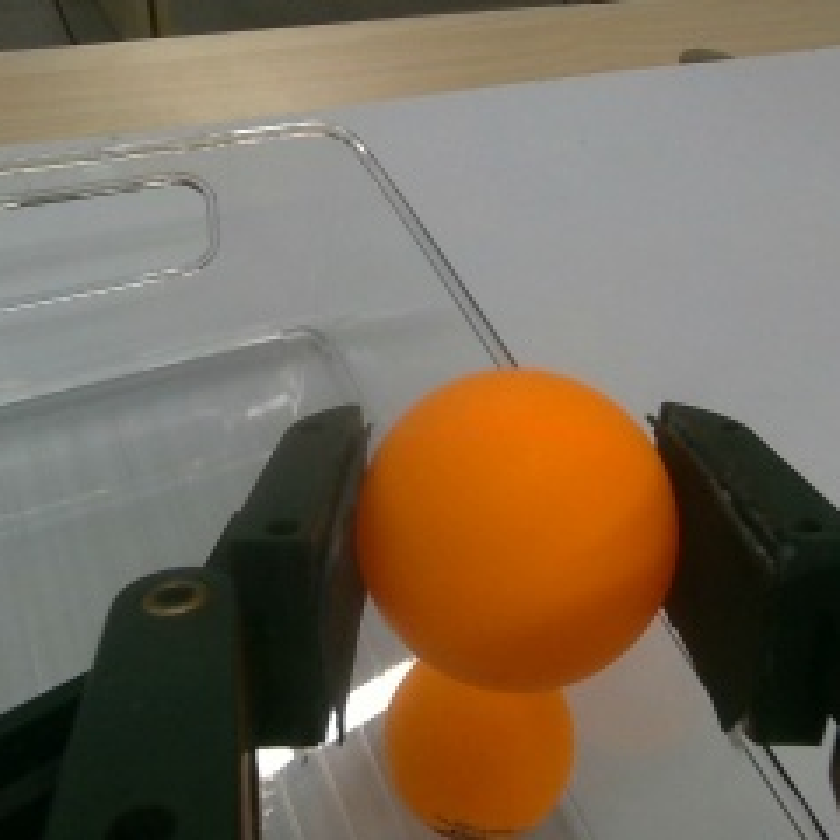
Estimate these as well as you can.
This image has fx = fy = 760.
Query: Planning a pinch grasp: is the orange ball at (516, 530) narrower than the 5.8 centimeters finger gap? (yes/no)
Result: yes
